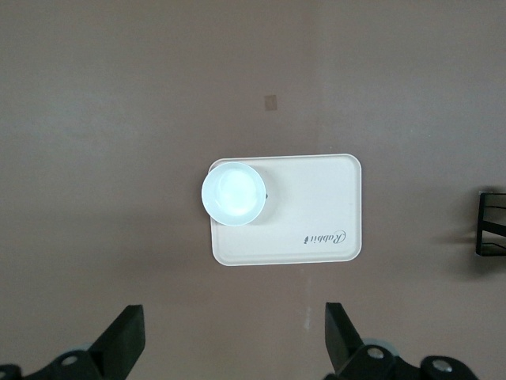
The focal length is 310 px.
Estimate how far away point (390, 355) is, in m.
0.10
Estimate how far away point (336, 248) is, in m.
0.64
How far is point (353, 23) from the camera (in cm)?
58.6
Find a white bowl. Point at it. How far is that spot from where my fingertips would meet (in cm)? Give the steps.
Where the fingertips would meet: at (236, 309), depth ~ 16.4 cm
White bowl: at (232, 188), depth ~ 60.3 cm
Forward = object depth - fingertip depth = 60.3 - 16.4 = 43.9 cm
Right of the fingertips ~ -3.4 cm
Down from the fingertips ~ -7.3 cm
Distance = sqrt(forward**2 + right**2 + down**2) = sqrt(43.9**2 + (-3.4)**2 + (-7.3)**2) = 44.6 cm
